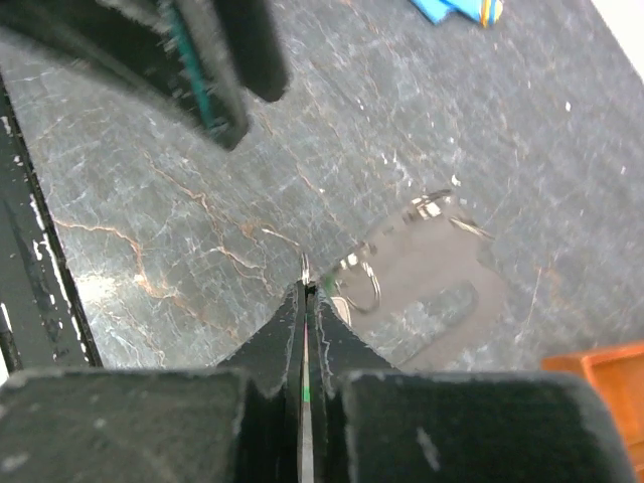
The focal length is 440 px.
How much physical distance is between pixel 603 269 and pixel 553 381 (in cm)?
50.8

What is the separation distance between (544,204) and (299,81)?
285mm

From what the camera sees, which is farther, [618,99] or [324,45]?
[618,99]

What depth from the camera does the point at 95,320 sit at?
1.009ft

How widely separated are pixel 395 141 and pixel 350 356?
37.2 centimetres

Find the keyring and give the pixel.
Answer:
[410, 252]

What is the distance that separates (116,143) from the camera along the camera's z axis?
35.0 centimetres

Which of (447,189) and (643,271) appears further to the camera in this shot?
(643,271)

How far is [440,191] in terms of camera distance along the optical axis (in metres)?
0.43

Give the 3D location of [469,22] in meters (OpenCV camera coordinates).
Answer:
(0.173, -0.257, 0.513)

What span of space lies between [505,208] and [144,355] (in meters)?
0.36

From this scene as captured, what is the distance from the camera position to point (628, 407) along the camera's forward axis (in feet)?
1.35

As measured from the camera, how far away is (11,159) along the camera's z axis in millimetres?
322

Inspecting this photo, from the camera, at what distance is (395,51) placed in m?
0.47

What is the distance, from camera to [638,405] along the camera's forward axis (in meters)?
0.41

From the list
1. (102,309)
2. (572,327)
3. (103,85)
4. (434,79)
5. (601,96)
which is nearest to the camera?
(102,309)

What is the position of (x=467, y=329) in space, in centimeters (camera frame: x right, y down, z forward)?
(13.0, 7.9, 39.2)

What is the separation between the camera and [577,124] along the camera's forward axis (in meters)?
0.51
